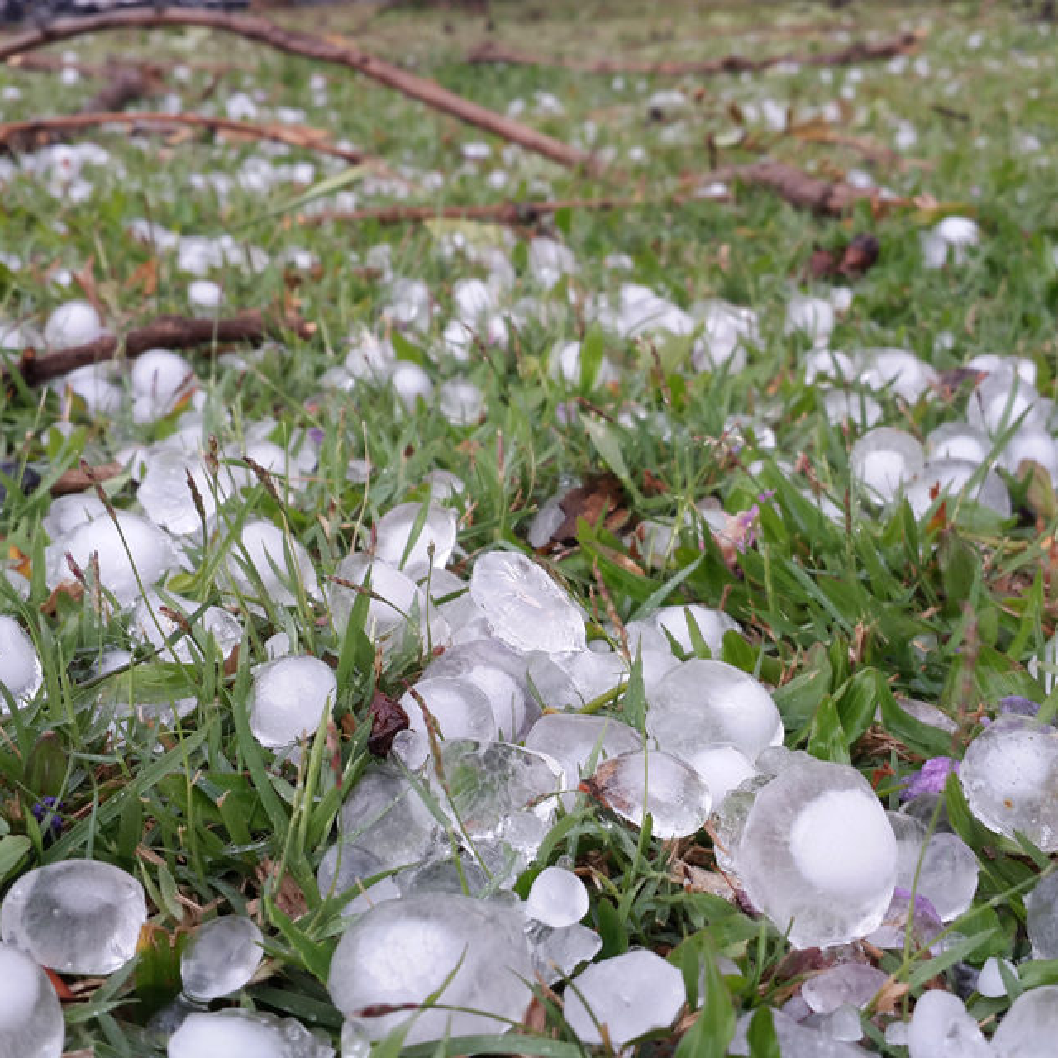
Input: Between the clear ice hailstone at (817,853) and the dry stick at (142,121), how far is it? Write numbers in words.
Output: Sixty-one centimetres.
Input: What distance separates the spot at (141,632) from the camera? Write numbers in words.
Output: Thirty centimetres.
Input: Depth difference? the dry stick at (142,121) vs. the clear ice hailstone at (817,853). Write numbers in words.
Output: Fifty-one centimetres.
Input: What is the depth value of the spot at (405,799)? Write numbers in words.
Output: Twenty-five centimetres.
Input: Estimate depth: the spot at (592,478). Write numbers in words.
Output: Thirty-seven centimetres.
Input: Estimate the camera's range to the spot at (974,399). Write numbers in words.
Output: Forty-two centimetres.
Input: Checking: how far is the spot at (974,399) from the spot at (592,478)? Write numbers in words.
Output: Twelve centimetres.
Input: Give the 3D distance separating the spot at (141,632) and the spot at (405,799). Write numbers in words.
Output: Eight centimetres.
